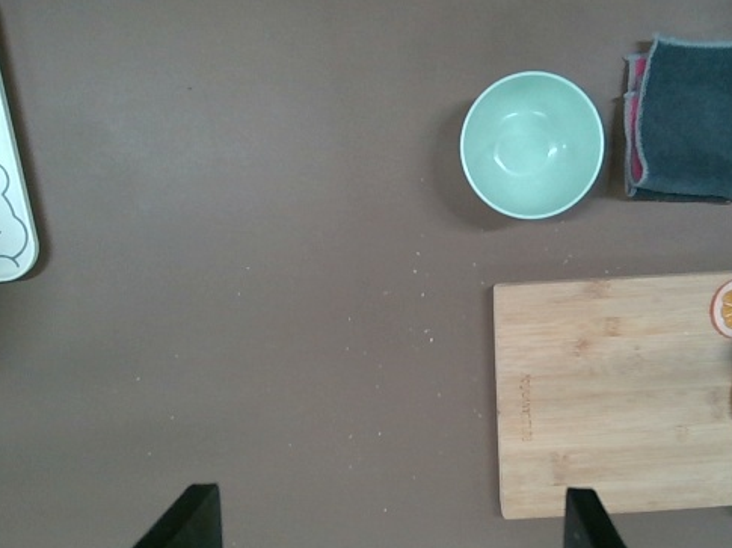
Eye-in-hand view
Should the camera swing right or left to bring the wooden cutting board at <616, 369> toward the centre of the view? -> right
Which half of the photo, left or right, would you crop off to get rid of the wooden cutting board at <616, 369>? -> right
